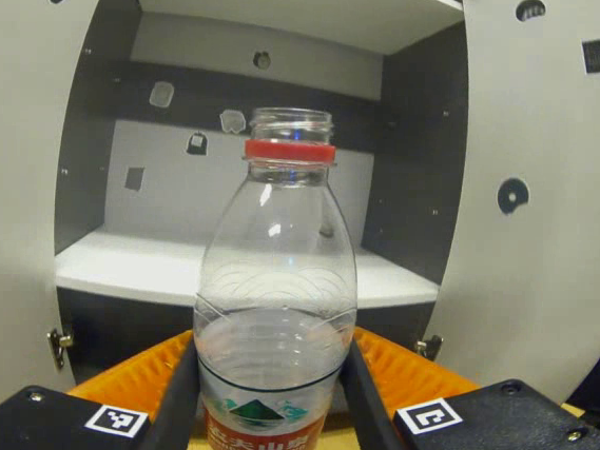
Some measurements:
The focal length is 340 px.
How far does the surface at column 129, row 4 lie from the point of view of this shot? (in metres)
Approx. 0.361 metres.
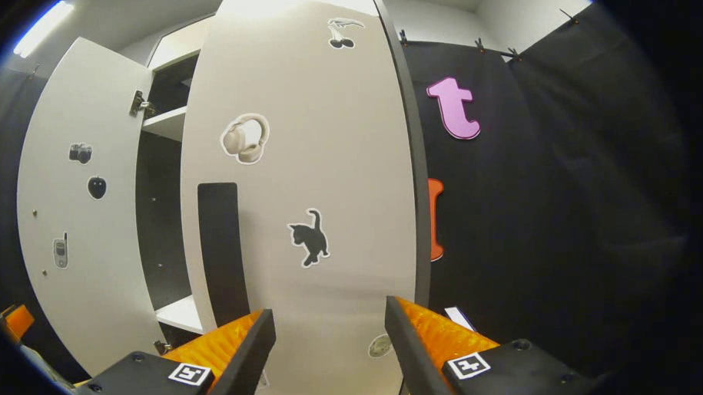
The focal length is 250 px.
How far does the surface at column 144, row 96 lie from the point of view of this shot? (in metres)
Approx. 0.334 metres.
